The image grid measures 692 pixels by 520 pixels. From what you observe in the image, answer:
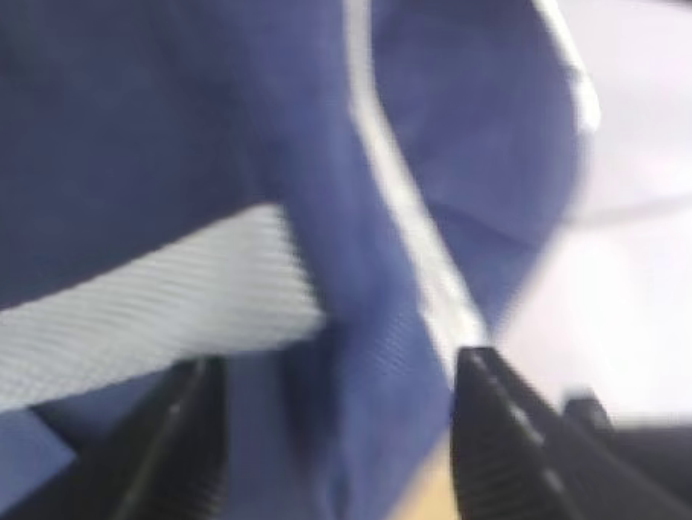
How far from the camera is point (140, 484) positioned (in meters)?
0.08

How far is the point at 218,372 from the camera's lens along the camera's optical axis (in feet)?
0.37

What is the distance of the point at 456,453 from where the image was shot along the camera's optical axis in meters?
0.12

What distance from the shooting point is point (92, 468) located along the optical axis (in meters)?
0.08

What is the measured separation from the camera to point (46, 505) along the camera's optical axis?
0.250 feet

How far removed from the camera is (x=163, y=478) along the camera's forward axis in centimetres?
8.6

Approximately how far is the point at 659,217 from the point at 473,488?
563 millimetres

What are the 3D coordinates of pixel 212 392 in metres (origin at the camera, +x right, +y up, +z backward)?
(-0.019, -0.019, -0.109)

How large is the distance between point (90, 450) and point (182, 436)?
1.1 centimetres

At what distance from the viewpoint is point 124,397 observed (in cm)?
12.8

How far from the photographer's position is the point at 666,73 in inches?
21.21

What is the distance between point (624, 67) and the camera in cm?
54.7

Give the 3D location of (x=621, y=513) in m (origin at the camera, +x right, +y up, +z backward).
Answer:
(0.027, -0.024, -0.076)

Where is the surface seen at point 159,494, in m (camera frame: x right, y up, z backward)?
(-0.020, -0.025, -0.083)
